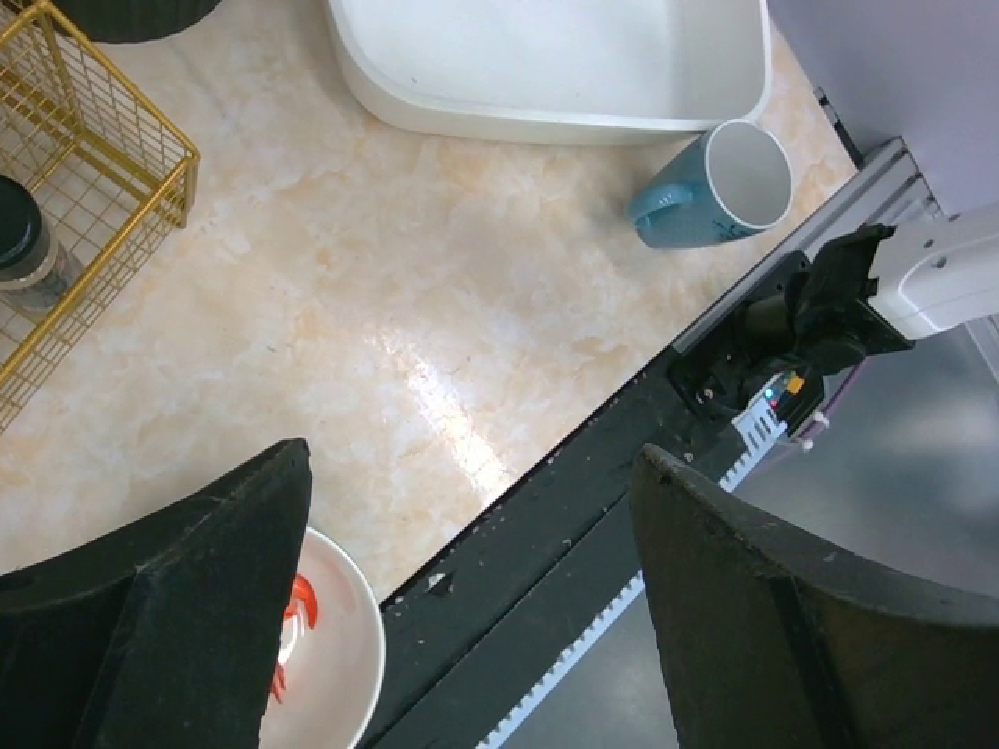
Is the small bowl at (330, 656) closer to the image's left edge than to its right edge?
yes

In an image editor, if I drag the gripper horizontally until it overlaps the blue mug handle at (665, 195), which direction, right or left, do I drag?
right

